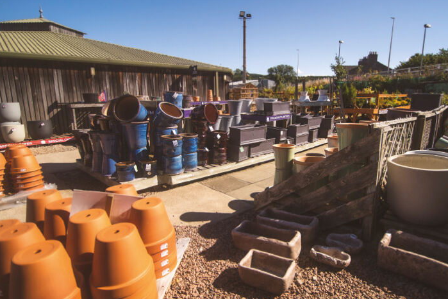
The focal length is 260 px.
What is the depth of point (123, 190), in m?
2.612
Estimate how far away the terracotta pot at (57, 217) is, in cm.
206.4
